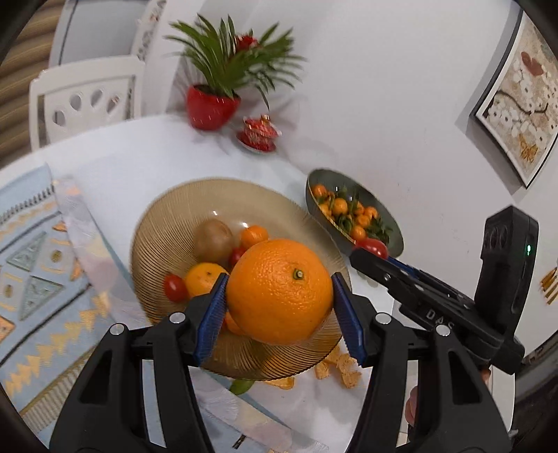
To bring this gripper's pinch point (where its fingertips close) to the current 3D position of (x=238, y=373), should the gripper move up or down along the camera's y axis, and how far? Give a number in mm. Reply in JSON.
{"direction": "down", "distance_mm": 103}

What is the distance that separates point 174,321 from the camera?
7.0 centimetres

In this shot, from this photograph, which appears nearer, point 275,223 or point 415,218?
point 275,223

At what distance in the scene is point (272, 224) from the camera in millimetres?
349

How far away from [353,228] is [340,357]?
0.277m

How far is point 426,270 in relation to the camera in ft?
1.804

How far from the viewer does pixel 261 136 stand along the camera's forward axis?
0.518 meters

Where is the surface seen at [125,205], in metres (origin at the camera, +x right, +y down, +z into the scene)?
(-0.241, -0.028, 0.277)

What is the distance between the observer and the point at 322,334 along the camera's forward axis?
0.754 feet

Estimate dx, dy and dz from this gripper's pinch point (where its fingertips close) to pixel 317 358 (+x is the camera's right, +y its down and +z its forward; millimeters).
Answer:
(40, 101, 52)

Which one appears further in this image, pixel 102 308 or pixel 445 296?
pixel 102 308

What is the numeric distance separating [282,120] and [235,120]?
0.175m

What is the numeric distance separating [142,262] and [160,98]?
0.586 meters

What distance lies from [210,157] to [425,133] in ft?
1.753

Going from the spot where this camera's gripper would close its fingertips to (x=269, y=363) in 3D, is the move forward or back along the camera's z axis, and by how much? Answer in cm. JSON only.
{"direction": "forward", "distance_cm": 6.4}

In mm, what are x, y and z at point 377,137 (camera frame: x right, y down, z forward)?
(253, -222, 481)

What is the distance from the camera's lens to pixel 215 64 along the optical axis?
406mm

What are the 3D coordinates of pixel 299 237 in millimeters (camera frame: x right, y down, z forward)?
(33, 22, 345)

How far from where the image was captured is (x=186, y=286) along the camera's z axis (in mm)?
215

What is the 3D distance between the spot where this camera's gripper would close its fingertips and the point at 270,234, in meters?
0.218

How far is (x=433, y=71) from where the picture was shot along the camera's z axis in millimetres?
323

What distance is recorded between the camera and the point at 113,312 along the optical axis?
0.546 ft

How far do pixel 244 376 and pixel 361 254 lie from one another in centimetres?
14.6

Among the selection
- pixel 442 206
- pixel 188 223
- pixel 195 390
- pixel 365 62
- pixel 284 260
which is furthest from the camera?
pixel 442 206

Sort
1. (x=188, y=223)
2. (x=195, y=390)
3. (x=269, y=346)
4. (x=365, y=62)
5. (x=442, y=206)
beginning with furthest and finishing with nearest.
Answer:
(x=442, y=206), (x=365, y=62), (x=188, y=223), (x=269, y=346), (x=195, y=390)

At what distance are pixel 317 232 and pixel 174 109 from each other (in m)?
0.580

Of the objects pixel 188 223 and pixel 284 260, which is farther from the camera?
pixel 188 223
